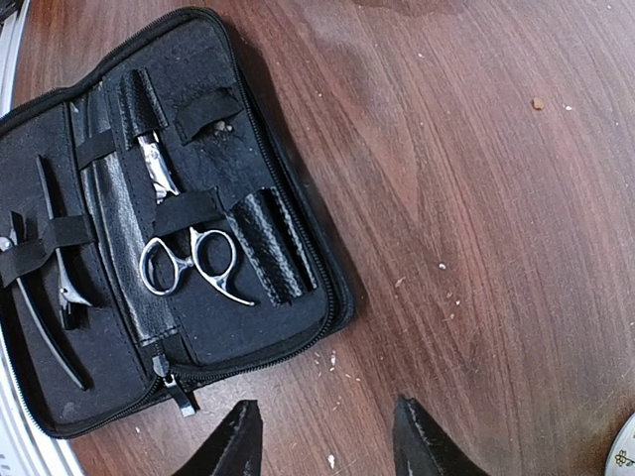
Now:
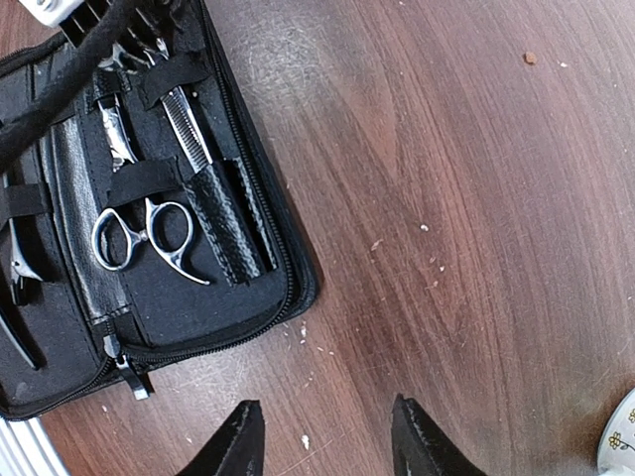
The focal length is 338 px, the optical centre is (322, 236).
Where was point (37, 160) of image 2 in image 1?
[80, 193]
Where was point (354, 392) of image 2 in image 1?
[378, 414]
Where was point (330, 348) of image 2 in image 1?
[357, 375]
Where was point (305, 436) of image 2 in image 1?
[331, 456]
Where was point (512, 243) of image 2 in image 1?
[521, 278]
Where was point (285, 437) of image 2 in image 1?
[312, 457]
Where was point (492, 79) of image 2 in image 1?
[503, 127]
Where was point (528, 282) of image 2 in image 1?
[535, 312]
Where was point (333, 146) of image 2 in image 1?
[361, 192]
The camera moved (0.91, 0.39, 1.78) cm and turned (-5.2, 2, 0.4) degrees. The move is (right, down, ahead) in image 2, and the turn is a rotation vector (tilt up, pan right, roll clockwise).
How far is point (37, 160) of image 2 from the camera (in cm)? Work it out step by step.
Match in image 1: (80, 193)
Lens distortion: too large to triangulate
Depth ≈ 14.4 cm
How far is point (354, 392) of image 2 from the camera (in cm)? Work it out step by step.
Match in image 1: (378, 414)
Lens distortion: too large to triangulate
Depth ≈ 15.4 cm
